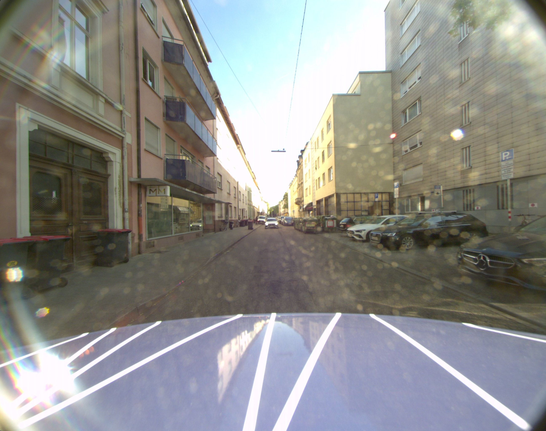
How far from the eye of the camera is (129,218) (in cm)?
678

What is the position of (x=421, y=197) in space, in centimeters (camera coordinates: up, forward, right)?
(172, 1604, 1231)

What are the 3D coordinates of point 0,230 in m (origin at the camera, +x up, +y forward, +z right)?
(-0.24, 3.58, -5.11)

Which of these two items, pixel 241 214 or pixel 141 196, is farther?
pixel 241 214

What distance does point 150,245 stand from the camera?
792 centimetres

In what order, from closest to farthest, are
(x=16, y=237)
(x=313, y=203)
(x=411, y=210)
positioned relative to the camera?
(x=16, y=237) < (x=411, y=210) < (x=313, y=203)

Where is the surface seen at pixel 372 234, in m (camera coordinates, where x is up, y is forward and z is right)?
(-0.79, 8.80, 4.49)

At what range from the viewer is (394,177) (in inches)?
765

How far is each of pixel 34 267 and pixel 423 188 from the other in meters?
20.8

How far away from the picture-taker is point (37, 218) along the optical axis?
4.35 m

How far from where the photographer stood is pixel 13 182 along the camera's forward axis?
12.3 ft

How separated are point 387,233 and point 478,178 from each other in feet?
28.3

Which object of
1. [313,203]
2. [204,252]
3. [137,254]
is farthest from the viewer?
[313,203]

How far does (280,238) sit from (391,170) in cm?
1419

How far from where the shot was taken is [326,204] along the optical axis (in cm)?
2379

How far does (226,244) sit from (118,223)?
17.5 feet

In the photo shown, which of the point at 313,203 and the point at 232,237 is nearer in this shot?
the point at 232,237

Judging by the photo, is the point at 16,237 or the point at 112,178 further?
the point at 112,178

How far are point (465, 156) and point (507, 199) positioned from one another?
367 cm

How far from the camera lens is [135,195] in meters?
7.05

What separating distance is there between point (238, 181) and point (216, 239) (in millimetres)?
16693

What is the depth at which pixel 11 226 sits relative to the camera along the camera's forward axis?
12.2ft

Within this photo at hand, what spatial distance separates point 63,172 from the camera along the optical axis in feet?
15.8
